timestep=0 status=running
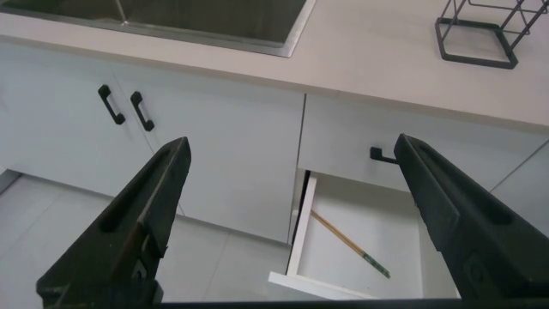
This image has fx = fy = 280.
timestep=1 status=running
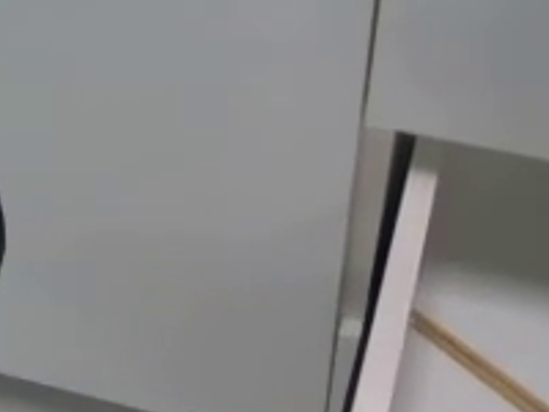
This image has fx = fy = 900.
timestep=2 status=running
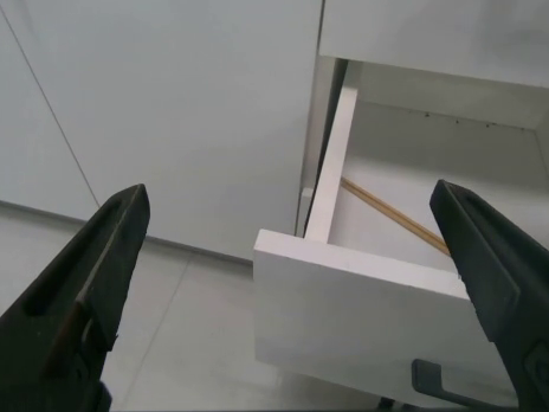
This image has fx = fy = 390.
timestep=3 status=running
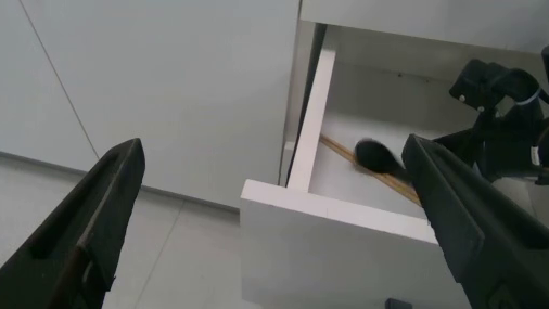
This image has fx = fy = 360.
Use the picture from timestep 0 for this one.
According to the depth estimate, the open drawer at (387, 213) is 74.2 cm from the camera.
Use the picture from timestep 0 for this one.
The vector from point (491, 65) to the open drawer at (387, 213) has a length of 43.1 cm.
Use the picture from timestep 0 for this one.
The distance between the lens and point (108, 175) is 85.1 cm.
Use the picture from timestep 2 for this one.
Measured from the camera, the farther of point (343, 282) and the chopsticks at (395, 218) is the chopsticks at (395, 218).
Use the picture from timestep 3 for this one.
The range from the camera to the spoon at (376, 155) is 46.9 cm.
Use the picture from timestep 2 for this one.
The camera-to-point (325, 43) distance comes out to 37.2 cm.
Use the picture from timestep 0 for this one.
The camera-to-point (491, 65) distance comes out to 43.5 cm.
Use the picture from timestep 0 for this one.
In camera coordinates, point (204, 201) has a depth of 81.2 cm.
